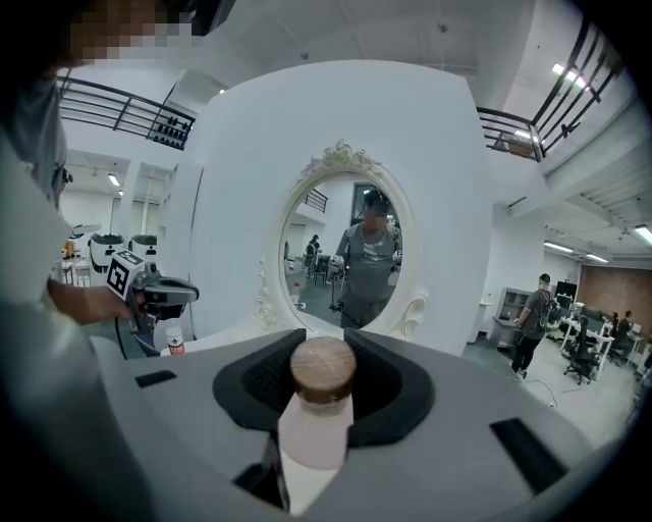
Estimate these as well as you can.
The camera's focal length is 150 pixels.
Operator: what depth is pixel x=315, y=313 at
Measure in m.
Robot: 0.544
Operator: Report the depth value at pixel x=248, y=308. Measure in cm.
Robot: 68.6
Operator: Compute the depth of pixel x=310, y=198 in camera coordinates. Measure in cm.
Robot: 54.0
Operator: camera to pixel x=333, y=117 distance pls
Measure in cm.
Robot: 46.3
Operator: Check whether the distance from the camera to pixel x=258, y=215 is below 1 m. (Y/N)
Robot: Y
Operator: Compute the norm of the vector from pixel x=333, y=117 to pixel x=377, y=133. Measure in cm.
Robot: 20.1
